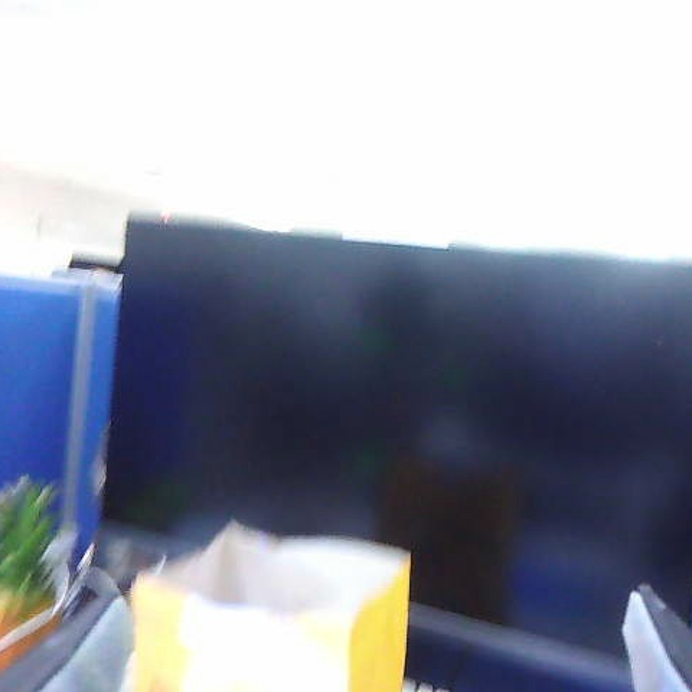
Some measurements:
Input: Give me the fingertip distance to the bag located at <254, 613>. Tell me briefly.
Output: Estimated at 324 mm.
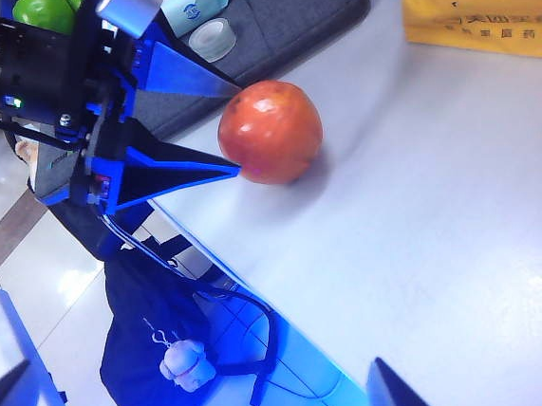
Input: Give me the fingertip distance to the bag located at <471, 9>. Tell me briefly.
Output: Estimated at 284 mm.
